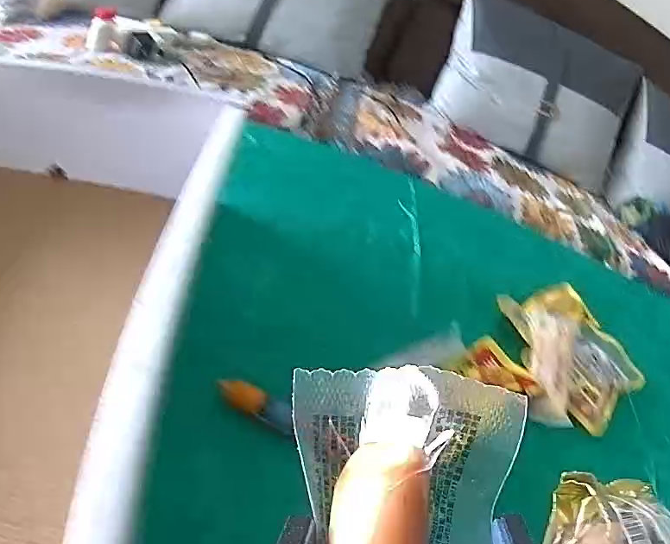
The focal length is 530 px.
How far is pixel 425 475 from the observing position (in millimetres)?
106

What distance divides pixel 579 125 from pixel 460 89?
0.346 m

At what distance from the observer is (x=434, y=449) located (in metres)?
0.115

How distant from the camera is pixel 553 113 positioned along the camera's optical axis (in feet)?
4.305

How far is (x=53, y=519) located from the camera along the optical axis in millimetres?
208

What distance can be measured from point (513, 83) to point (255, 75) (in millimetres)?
662

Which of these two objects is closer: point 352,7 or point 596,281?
point 596,281

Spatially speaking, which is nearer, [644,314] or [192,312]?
[192,312]

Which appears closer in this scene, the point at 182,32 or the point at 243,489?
the point at 243,489

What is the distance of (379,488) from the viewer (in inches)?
4.01

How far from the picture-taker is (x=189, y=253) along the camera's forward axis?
0.801 feet

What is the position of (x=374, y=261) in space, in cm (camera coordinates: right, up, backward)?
(3.6, 1.0, -49.3)

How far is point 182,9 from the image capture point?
1.218 m

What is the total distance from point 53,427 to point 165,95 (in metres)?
0.270

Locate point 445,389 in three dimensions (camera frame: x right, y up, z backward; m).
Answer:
(0.026, -0.027, -0.121)

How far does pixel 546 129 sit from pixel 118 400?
139.0 centimetres

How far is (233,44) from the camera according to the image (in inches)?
49.00
